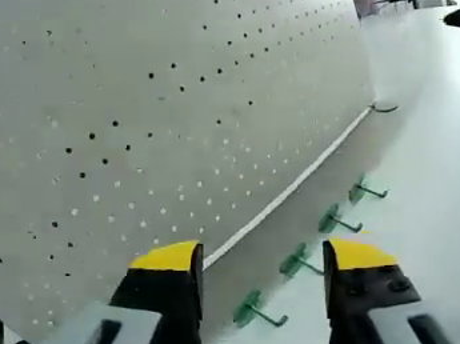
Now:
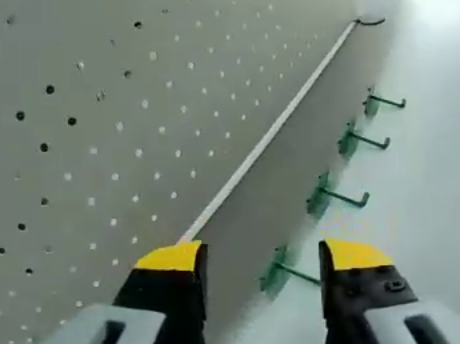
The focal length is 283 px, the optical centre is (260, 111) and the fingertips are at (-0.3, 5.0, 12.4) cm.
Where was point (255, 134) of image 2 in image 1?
[255, 205]
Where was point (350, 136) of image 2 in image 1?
[330, 219]
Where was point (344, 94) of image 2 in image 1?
[337, 181]
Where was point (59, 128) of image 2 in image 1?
[94, 164]
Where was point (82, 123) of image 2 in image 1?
[112, 164]
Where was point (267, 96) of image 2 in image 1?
[271, 176]
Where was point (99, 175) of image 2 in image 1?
[119, 202]
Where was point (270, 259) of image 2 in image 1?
[242, 299]
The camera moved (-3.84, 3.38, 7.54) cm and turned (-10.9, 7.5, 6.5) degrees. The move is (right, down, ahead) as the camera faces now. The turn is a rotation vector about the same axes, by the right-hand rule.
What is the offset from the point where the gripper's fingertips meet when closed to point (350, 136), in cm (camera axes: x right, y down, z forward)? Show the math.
Same point in image 1: (330, 219)
Lens distortion: too large to triangulate
Estimated depth: about 26.7 cm
Right of the camera: about 8.8 cm
Down from the camera: about 2.5 cm
From the fingertips = (right, down, depth) - fingertips = (8.8, 2.5, 26.7) - (-0.3, 5.0, 12.4) = (9.1, -2.5, 14.3) cm
Between the fingers? no
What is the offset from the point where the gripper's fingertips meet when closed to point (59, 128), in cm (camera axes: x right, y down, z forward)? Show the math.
Same point in image 1: (94, 164)
Lens distortion: too large to triangulate
Estimated depth: about 14.5 cm
Right of the camera: about -12.6 cm
Down from the camera: about 1.1 cm
From the fingertips = (right, down, depth) - fingertips = (-12.6, 1.1, 14.5) - (-0.3, 5.0, 12.4) = (-12.3, -3.9, 2.1) cm
Between the fingers? no
